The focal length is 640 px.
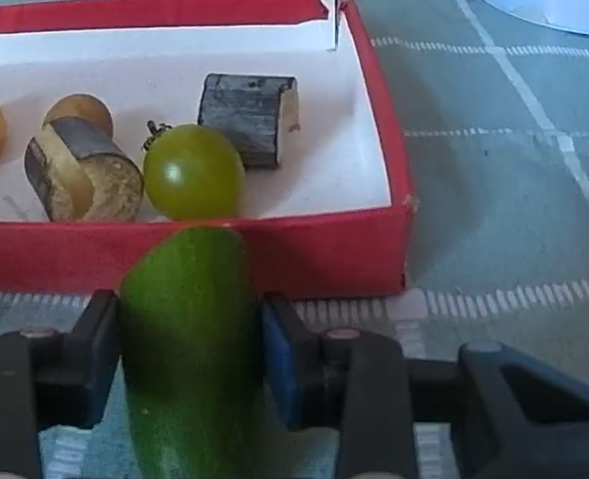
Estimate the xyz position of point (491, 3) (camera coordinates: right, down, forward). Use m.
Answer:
(0.150, -0.167, 0.439)

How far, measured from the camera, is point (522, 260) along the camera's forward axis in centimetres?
22.0

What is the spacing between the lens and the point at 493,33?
1.297 feet

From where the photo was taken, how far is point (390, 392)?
81 mm

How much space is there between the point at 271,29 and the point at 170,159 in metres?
0.15

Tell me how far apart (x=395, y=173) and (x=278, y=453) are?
10.3 centimetres

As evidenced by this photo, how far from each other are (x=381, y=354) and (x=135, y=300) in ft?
0.19

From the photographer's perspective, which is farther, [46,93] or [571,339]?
[46,93]

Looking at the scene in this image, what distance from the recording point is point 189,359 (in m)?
0.12

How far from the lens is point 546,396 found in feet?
0.27

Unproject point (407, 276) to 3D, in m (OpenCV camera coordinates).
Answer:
(0.038, 0.013, 0.214)

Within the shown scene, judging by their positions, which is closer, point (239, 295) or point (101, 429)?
point (239, 295)

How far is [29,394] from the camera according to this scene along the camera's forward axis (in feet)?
0.25

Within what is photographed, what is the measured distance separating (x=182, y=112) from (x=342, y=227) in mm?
136

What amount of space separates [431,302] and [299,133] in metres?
0.11

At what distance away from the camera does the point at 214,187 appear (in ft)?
0.70

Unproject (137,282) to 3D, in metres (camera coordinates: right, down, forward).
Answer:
(-0.033, 0.009, 0.133)

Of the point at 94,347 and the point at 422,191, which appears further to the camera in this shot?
the point at 422,191

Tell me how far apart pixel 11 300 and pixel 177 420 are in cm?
10.7

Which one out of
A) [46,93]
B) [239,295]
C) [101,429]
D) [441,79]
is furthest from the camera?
[441,79]

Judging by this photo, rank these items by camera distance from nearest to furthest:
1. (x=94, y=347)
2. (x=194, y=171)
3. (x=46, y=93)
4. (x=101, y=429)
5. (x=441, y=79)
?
(x=94, y=347)
(x=101, y=429)
(x=194, y=171)
(x=46, y=93)
(x=441, y=79)

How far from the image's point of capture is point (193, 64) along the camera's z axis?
32.6cm

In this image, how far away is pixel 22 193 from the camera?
241mm
